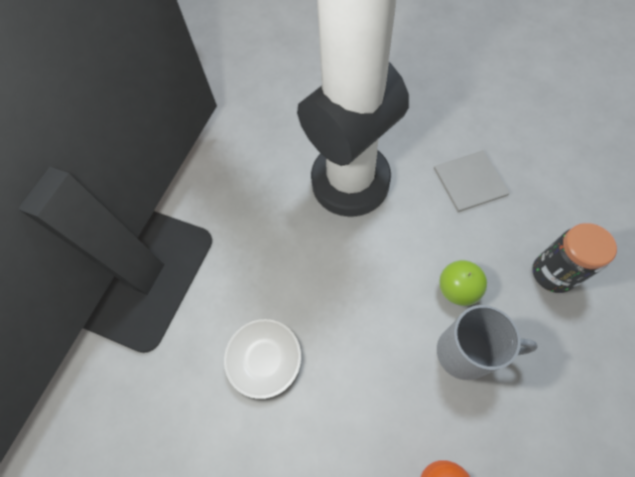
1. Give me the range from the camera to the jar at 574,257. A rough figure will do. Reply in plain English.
560 mm.
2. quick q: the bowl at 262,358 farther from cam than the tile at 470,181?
No.
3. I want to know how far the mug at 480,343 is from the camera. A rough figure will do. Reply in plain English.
Maybe 626 mm.
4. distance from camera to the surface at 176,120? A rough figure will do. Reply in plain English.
650 mm, roughly.
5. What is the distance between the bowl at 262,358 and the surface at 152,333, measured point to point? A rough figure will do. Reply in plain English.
Around 175 mm.
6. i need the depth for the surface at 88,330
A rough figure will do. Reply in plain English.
661 mm or so.
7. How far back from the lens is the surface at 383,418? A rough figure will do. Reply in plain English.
Around 595 mm.
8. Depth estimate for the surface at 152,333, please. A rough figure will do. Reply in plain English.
I'd estimate 653 mm.
